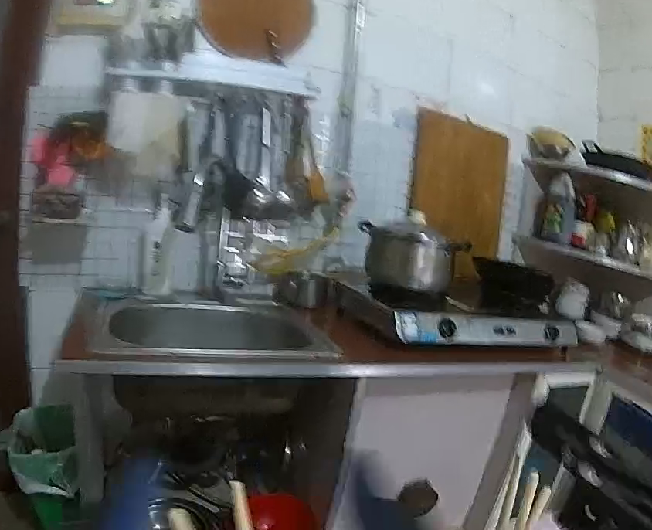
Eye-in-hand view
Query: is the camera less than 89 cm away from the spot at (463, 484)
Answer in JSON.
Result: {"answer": false}
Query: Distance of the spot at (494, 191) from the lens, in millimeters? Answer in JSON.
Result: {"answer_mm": 1737}
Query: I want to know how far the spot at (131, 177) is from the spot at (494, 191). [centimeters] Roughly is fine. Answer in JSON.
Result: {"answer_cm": 127}
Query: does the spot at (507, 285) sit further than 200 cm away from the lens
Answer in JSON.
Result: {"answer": false}
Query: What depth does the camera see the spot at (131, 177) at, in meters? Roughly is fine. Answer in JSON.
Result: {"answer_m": 1.25}
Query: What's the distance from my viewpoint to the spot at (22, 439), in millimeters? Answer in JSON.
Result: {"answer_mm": 1025}
